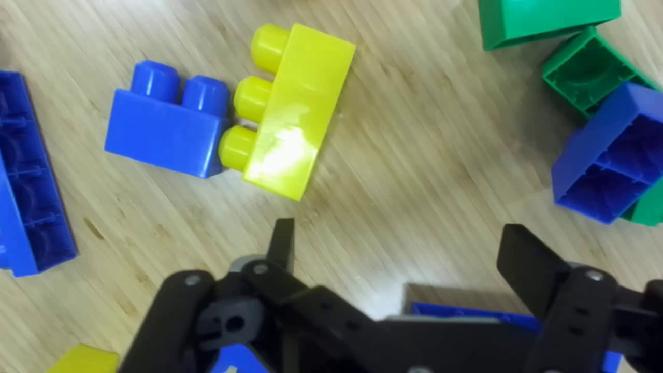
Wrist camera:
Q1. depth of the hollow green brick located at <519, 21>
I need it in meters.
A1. Roughly 0.211 m

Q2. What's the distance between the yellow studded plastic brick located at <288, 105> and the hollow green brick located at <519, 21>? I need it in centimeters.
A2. Roughly 13.7 cm

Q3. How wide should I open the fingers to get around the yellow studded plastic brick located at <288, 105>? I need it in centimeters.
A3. Roughly 5.8 cm

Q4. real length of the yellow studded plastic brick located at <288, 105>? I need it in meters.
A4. Roughly 0.095 m

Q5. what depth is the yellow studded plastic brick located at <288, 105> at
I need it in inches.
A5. Roughly 8.7 in

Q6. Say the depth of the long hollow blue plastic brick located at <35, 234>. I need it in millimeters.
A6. Roughly 244 mm

